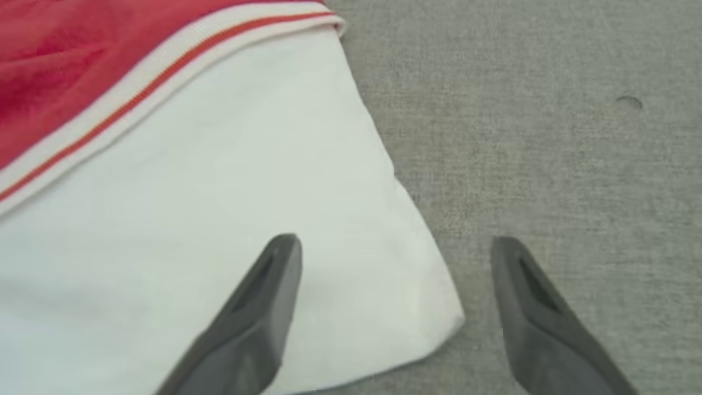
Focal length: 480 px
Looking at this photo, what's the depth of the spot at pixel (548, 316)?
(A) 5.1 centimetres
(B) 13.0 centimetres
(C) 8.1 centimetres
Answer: C
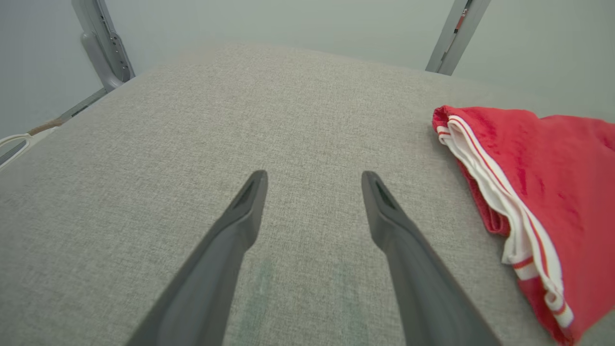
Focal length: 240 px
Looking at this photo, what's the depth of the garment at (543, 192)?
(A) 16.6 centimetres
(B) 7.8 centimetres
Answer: A
